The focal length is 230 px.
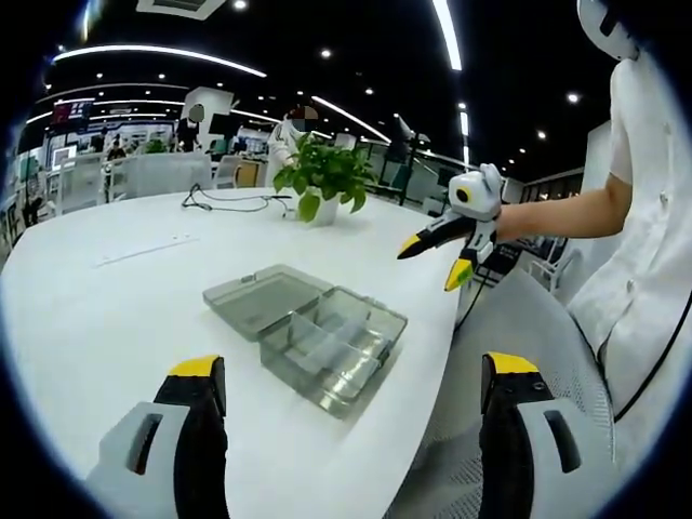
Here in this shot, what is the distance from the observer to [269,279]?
1.139ft

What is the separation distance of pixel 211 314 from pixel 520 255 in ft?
10.007

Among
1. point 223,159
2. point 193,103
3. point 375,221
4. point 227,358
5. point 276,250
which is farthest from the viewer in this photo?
point 193,103

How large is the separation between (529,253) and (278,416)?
2.983 metres

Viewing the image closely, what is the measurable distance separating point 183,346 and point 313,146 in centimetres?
69.4

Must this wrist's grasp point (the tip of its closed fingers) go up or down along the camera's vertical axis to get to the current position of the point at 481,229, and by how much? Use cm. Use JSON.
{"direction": "up", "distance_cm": 10.1}

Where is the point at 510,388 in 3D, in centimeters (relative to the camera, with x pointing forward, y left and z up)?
(6.2, -6.3, -5.1)

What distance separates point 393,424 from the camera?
0.607ft

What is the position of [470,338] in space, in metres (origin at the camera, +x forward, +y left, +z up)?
(0.317, -0.195, -0.131)

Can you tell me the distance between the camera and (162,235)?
16.59 inches

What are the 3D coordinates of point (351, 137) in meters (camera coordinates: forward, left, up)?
(4.890, -0.027, 2.865)

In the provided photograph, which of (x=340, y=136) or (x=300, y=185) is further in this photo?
(x=340, y=136)

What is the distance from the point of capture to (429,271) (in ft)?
2.011

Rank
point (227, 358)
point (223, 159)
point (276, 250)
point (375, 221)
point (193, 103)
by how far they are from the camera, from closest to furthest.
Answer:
point (227, 358), point (276, 250), point (375, 221), point (223, 159), point (193, 103)

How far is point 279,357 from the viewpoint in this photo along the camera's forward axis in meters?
0.191

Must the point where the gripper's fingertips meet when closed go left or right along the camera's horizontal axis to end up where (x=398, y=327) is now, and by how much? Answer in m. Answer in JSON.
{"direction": "right", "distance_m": 0.060}

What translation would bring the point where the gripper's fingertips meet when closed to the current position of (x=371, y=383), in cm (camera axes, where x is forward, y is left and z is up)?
(11.8, -2.0, -8.5)

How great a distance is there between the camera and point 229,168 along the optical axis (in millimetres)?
2477

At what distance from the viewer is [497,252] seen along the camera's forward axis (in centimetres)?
245.6

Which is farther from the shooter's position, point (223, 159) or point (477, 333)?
point (223, 159)

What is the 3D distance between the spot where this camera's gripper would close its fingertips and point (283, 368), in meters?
0.114

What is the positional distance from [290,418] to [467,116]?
4978mm

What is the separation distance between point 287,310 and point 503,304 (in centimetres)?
32.5

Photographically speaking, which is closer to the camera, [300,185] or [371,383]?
[371,383]

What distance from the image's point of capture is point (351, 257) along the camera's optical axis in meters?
0.574

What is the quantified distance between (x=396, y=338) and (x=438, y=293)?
0.286 m

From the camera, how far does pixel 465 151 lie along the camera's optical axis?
4760mm
